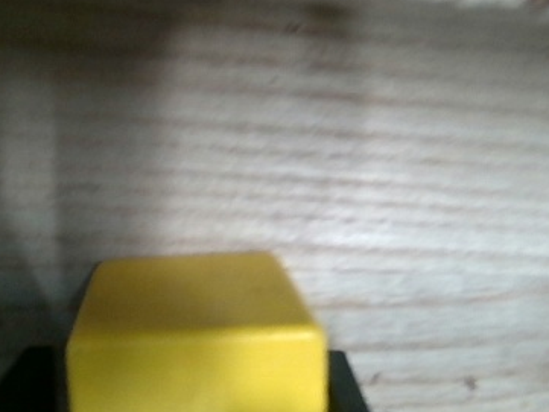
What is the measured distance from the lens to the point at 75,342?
0.375 ft

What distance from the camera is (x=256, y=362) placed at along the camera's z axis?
0.394 ft

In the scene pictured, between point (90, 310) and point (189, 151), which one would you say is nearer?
point (90, 310)

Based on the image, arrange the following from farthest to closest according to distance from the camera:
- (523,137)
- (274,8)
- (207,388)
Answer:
(523,137)
(274,8)
(207,388)

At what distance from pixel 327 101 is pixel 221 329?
0.223 feet

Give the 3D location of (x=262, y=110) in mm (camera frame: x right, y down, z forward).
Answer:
(-3, -25, 152)

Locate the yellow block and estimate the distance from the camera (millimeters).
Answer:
(195,396), 120 millimeters

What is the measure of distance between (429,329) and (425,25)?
3.38 inches

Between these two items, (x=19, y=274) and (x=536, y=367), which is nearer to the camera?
(x=19, y=274)

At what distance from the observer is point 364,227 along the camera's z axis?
165 millimetres

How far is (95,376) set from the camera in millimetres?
115

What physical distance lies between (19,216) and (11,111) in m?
0.027

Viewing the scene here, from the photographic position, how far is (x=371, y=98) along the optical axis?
0.517 feet

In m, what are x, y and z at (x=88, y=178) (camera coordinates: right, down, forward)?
(-0.047, -0.007, 0.147)

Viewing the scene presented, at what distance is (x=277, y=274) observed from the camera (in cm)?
14.6

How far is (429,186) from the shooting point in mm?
166

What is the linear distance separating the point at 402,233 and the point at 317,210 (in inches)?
1.01

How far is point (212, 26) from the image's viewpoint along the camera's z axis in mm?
145
